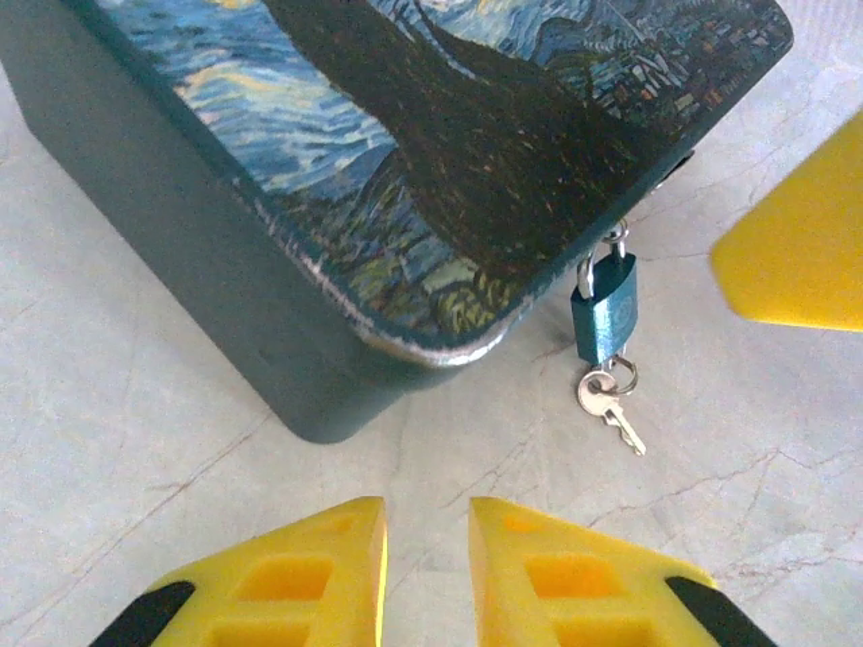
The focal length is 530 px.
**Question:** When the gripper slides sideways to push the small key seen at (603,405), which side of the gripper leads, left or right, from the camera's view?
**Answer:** Right

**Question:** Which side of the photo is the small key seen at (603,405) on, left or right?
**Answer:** Right

